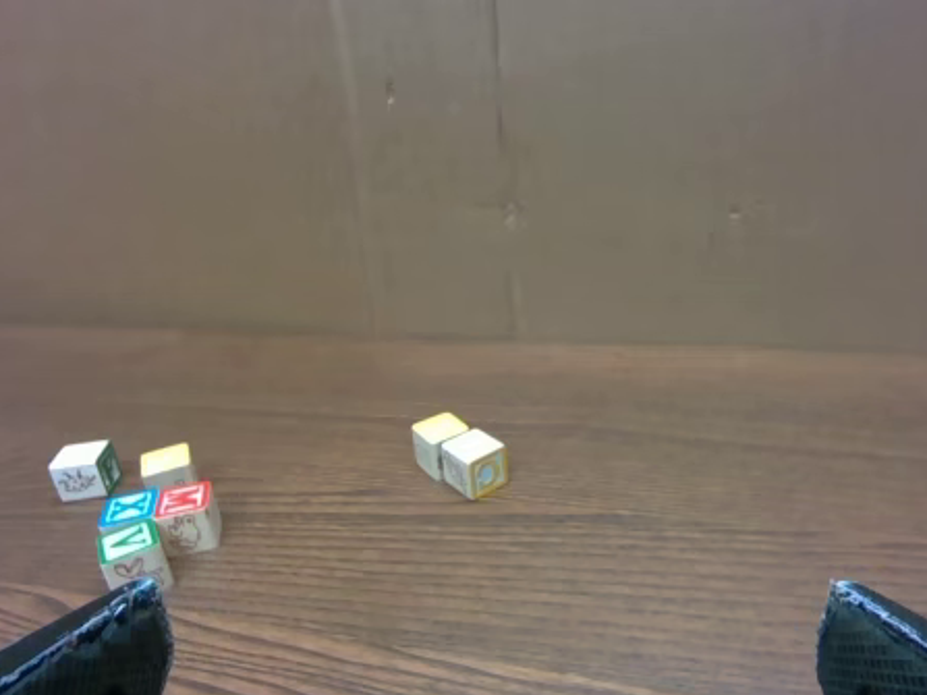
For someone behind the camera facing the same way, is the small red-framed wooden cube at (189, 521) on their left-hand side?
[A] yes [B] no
A

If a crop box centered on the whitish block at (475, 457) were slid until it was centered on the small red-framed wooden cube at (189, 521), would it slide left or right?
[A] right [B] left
B

